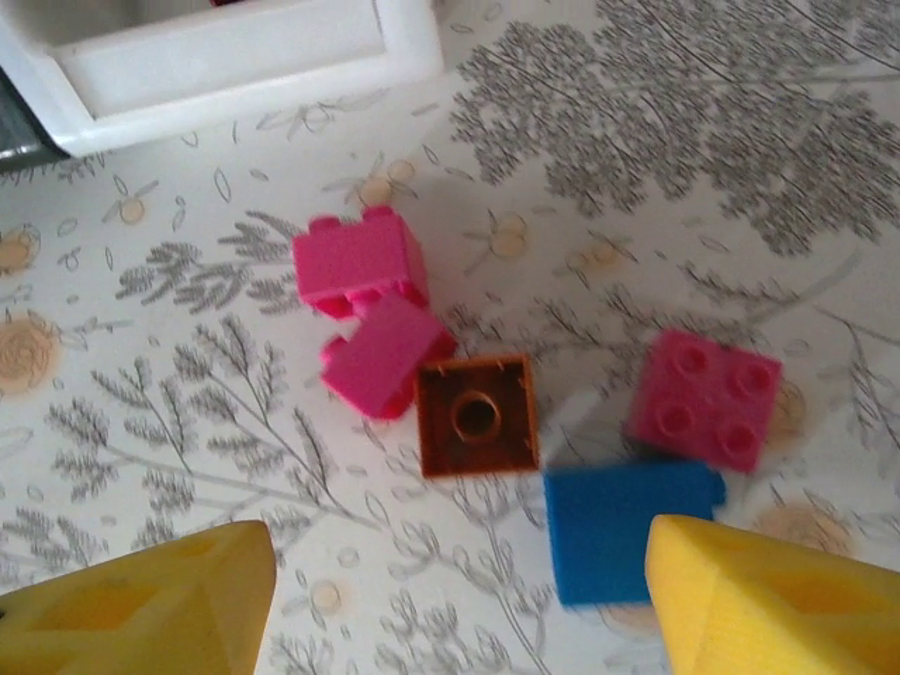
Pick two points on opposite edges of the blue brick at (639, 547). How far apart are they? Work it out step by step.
Actual size ≈ 3.1 cm
Edges: (633, 465), (644, 600)
Size in pixels = √((644 − 633)² + (600 − 465)²) = 135 px
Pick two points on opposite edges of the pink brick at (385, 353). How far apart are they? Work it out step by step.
Actual size ≈ 3.1 cm
Edges: (346, 401), (423, 309)
Size in pixels = √((423 − 346)² + (401 − 309)²) = 120 px
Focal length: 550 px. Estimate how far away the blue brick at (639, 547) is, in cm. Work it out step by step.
Distance = focal length × actual size ÷ size in pixels = 550 × 3.1 ÷ 135 = 12.6 cm
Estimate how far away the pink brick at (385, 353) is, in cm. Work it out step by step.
Distance = focal length × actual size ÷ size in pixels = 550 × 3.1 ÷ 120 = 14.2 cm
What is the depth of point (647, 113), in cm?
17.7
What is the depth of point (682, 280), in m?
0.168
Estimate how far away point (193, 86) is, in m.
0.156
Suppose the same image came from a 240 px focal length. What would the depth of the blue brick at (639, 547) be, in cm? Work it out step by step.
Distance = focal length × actual size ÷ size in pixels = 240 × 3.1 ÷ 135 = 5.5 cm
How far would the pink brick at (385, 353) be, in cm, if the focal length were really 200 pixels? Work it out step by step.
Distance = focal length × actual size ÷ size in pixels = 200 × 3.1 ÷ 120 = 5.2 cm
